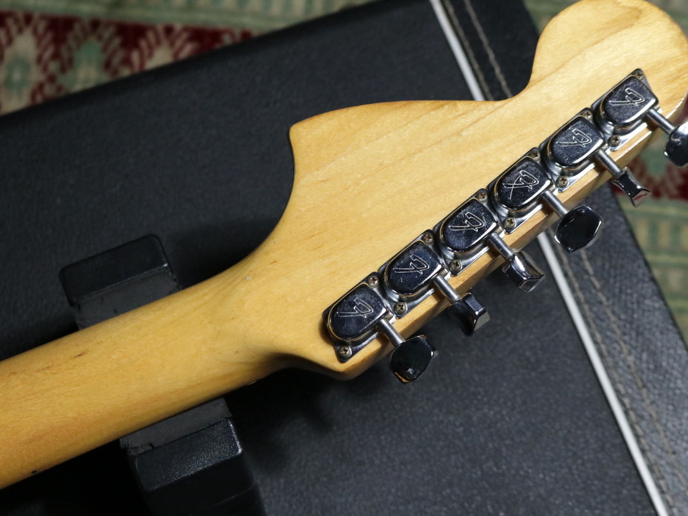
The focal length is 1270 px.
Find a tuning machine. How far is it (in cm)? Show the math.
Pixel: (372, 323)
Opposite edges: (336, 302), (427, 368)
Size in the image = √((427 − 336)² + (368 − 302)²) = 112 px
Real size ≈ 4.1 cm
Distance = focal length × real size / size in the image = 1270 × 4.1 / 112 = 46.5 cm
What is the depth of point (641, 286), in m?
0.608
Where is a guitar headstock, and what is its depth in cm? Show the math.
Pixel: (459, 191)
Opposite edges: (245, 333), (685, 41)
Size in the image = √((685 − 245)² + (333 − 41)²) = 528 px
Real size ≈ 19.9 cm
Distance = focal length × real size / size in the image = 1270 × 19.9 / 528 = 47.9 cm
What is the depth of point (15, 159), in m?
0.605
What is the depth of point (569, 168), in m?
0.473
